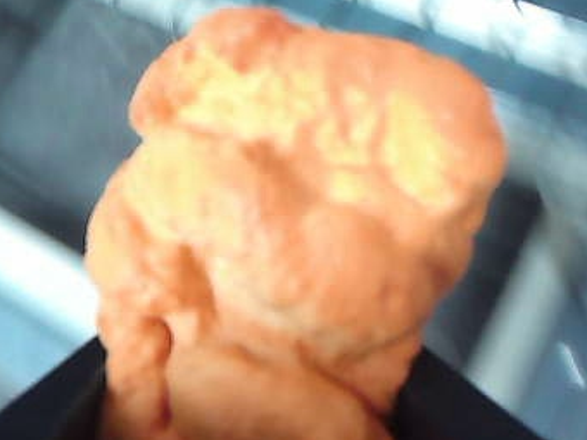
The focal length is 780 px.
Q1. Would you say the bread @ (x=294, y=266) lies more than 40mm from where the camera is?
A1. Yes.

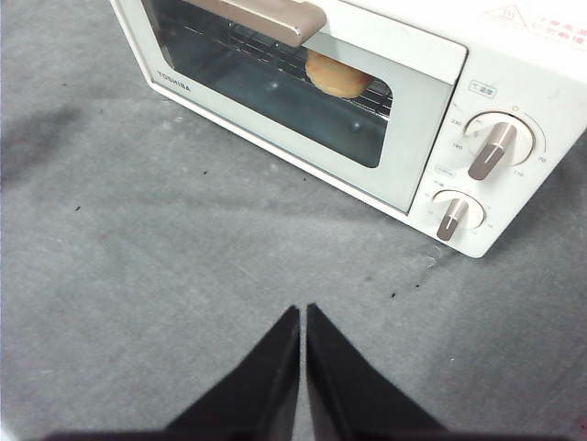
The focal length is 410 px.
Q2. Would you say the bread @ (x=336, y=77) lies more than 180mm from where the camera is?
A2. Yes.

